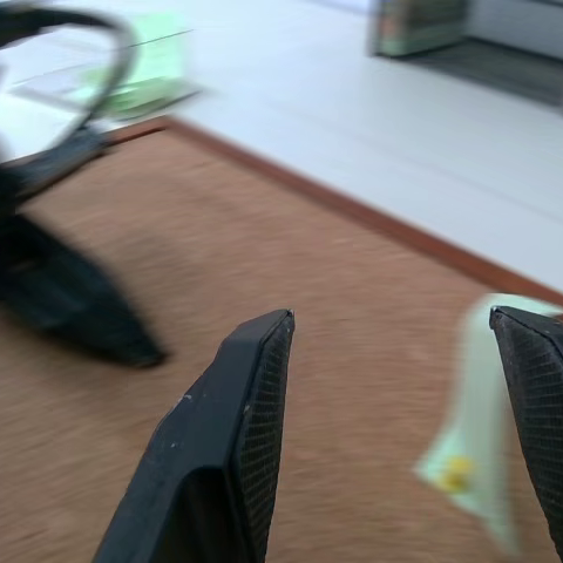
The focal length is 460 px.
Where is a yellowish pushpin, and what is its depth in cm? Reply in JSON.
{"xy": [455, 475], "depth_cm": 15.1}
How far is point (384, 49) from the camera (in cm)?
54.7
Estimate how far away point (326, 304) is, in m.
0.206
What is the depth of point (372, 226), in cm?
25.5
